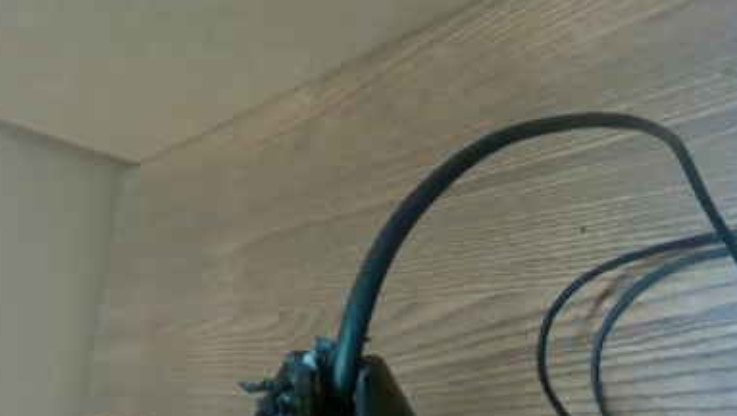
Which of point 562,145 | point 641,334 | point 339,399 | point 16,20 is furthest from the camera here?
point 16,20

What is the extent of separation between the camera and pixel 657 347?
1.258 feet

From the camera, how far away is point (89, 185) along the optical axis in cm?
100.0

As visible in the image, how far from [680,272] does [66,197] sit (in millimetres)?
893

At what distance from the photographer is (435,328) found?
50.3 centimetres

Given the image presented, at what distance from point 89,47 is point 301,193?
0.276 meters

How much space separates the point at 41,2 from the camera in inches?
22.53

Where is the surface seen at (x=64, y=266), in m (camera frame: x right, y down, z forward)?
(-0.471, 0.091, 0.962)

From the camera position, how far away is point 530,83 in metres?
0.485

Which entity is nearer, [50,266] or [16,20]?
[16,20]

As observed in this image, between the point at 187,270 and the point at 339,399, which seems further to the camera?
the point at 187,270

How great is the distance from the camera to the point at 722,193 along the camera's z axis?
37.3cm

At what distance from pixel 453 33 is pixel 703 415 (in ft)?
1.159

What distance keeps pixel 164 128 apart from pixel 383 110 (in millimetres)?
389

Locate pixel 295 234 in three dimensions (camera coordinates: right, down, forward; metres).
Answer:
(-0.077, 0.026, 0.660)

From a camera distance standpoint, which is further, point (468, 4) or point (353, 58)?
point (353, 58)

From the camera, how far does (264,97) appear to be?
744 mm

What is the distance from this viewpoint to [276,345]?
643 mm

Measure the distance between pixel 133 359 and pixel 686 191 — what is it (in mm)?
731

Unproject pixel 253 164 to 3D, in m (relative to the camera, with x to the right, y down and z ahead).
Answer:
(-0.140, -0.053, 0.750)

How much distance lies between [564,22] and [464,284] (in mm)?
216

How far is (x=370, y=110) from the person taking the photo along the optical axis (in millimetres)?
617

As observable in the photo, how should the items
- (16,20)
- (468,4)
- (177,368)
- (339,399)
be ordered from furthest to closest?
1. (177,368)
2. (16,20)
3. (468,4)
4. (339,399)
